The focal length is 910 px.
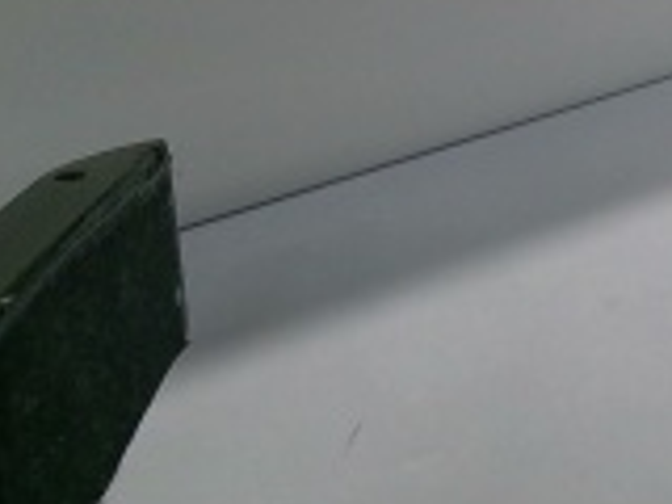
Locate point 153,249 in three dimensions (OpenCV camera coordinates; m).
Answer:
(-0.018, 0.000, 0.095)

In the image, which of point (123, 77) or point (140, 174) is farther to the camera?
point (123, 77)

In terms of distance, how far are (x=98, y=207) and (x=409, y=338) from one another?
81 mm

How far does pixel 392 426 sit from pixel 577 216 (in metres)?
0.056

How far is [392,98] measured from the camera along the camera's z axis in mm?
164

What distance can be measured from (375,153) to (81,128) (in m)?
0.054

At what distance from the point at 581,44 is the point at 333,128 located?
0.168 ft

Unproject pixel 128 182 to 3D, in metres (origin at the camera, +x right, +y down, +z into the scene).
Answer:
(-0.020, -0.007, 0.092)

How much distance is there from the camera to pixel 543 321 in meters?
0.158

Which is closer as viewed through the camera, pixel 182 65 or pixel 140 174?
pixel 140 174

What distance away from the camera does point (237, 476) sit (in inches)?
5.69

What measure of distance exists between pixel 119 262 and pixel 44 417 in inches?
0.65

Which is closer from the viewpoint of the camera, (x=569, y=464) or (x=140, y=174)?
(x=140, y=174)

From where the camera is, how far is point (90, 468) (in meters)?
0.085

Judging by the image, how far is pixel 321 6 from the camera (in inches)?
5.63

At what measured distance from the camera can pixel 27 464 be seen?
2.96 inches

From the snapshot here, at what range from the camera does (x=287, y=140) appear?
0.164m

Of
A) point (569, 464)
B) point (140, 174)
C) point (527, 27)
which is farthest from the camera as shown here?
point (527, 27)

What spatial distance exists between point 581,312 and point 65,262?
4.06 inches

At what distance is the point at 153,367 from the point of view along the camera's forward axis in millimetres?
96

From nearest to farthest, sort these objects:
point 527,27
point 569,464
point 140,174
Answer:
point 140,174, point 569,464, point 527,27

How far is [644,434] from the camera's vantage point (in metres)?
0.143

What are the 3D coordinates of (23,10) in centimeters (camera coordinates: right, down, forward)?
(-4.1, -3.3, 12.7)
